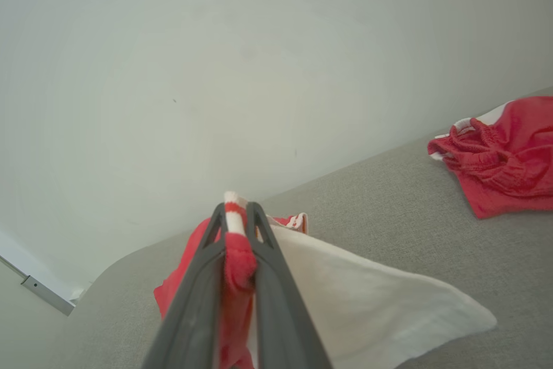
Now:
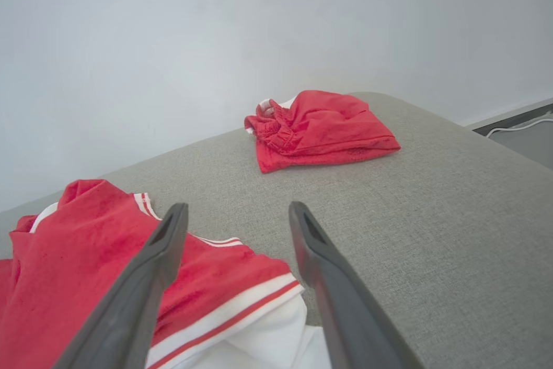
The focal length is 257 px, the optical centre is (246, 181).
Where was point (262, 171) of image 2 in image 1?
[477, 216]
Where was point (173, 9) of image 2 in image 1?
[316, 28]
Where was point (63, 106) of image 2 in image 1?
[216, 140]
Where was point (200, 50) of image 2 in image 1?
[347, 64]
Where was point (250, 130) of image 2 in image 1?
[436, 155]
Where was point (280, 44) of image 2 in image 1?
[447, 36]
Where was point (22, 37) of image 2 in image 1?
[183, 86]
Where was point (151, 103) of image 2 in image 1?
[294, 127]
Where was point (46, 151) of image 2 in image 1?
[202, 180]
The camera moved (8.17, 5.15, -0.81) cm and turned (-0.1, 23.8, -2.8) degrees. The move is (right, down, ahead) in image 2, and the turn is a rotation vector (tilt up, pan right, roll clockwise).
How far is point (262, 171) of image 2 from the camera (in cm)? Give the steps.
Match in image 1: (477, 216)
Lens distortion: too large to triangulate
Depth ≈ 30.0 cm
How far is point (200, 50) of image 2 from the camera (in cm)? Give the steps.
Match in image 1: (347, 64)
Lens distortion: small
With the camera's turn undone = (347, 64) rotated by (0.1, -23.8, 2.8) degrees = (241, 74)
Parallax in x = 241 - 200 = 41 px
Pixels from centre = 241 - 246 = -5 px
Depth = (focal length × move right - pixels from centre × move ahead) / parallax = (257 × 8.17 - (-5) × (-0.81)) / 41 = (2099.69 - 4.05) / 41 = 2095.64 / 41 = 51.1 cm
